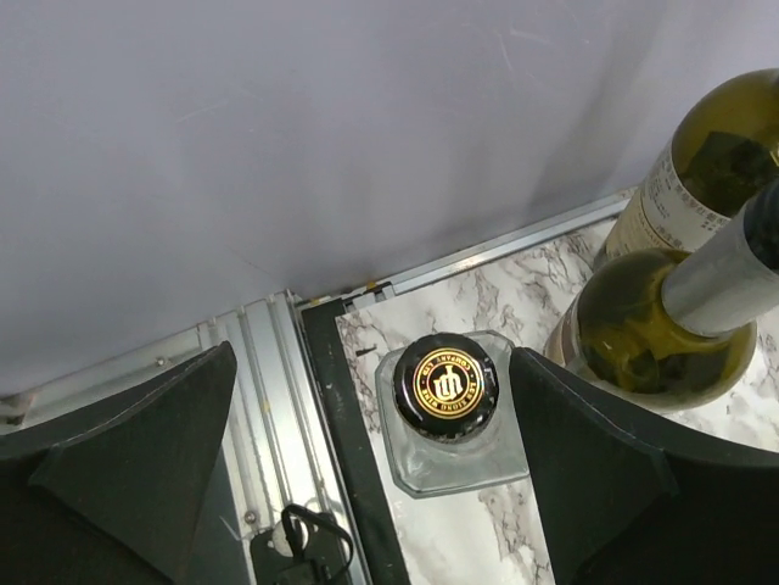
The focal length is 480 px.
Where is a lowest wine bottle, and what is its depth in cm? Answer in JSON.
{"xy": [659, 329], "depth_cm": 18.4}
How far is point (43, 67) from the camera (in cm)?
18.5
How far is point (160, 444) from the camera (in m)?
0.10
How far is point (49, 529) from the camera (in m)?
0.07
